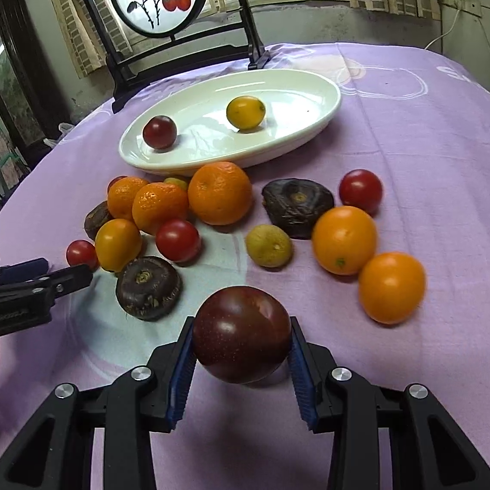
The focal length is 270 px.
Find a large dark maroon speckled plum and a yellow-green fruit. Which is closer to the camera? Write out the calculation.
Large dark maroon speckled plum: at (241, 328), depth ≈ 9.4 cm
Yellow-green fruit: at (268, 244), depth ≈ 15.0 cm
Compare the depths: 9.4 < 15.0
Closer to the camera: large dark maroon speckled plum
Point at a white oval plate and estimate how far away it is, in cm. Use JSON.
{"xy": [301, 100], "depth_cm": 28.0}
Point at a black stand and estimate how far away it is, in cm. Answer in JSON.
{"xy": [129, 83], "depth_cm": 52.1}
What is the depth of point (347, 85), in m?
0.295
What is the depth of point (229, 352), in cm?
9.3
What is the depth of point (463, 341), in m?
0.101
